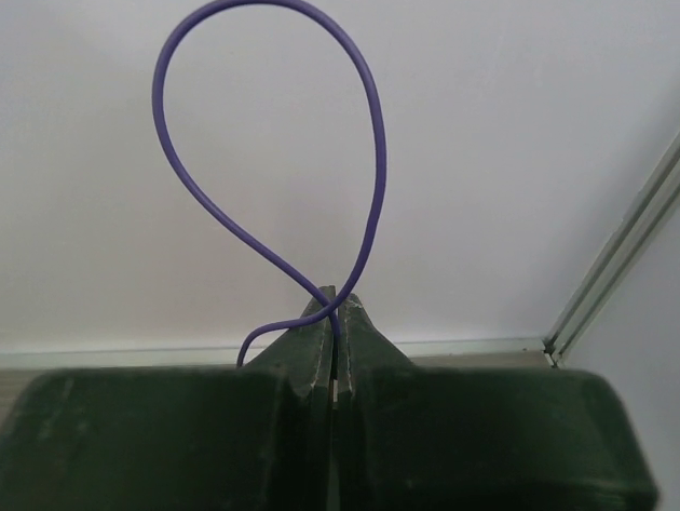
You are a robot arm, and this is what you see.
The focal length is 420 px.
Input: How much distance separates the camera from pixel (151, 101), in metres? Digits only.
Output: 0.369
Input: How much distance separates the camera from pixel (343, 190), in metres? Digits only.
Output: 0.467
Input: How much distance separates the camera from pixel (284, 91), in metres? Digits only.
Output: 0.389
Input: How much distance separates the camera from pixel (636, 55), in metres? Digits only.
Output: 0.393
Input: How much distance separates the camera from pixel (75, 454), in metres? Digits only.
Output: 0.030
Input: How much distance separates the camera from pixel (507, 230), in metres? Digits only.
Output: 0.527
